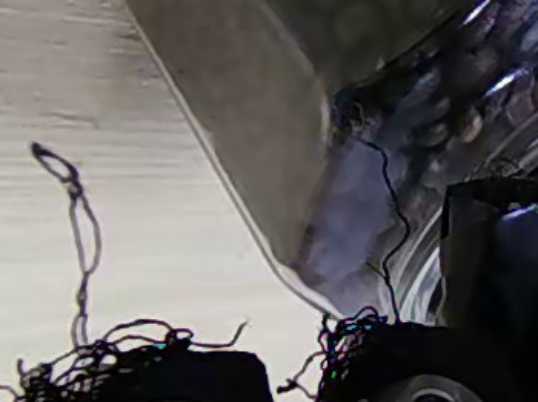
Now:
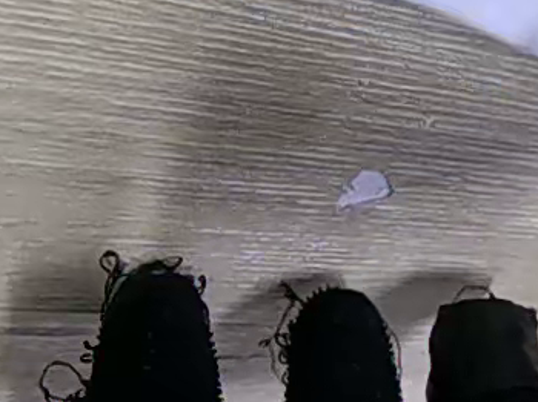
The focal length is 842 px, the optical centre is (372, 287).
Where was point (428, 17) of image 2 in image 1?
out of view
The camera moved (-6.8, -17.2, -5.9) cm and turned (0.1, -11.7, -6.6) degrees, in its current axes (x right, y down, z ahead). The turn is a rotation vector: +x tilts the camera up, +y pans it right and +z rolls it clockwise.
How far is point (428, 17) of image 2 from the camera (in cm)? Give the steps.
Match in image 1: out of view, so can't triangulate
Estimated depth ≈ 10.7 cm
